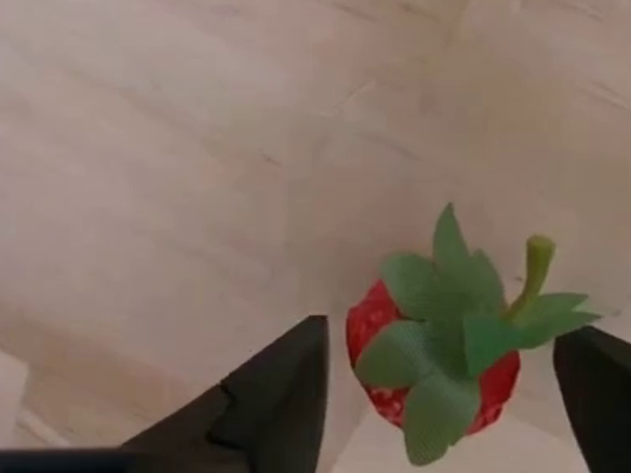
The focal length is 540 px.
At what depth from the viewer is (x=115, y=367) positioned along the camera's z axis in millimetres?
138

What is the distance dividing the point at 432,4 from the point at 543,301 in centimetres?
6.0

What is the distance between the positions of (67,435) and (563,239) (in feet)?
0.44

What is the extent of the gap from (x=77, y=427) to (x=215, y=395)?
0.09 metres

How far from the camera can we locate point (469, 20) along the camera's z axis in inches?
3.70

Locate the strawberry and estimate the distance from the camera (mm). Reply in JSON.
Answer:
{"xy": [437, 354], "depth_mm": 89}

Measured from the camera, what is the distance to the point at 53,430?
149mm

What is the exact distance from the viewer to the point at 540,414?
0.11 meters

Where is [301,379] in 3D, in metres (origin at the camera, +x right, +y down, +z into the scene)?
(-0.002, 0.021, 0.080)

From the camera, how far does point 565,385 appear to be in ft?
0.32

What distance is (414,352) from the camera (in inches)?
3.52

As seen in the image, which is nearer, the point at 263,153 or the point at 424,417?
the point at 424,417

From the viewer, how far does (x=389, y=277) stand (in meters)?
0.10

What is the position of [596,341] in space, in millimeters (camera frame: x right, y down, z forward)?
(49, 18, 89)

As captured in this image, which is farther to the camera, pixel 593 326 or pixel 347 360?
pixel 347 360

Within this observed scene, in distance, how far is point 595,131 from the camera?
0.09m

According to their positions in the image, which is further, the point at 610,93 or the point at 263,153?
the point at 263,153

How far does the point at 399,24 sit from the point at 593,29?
1.34 inches
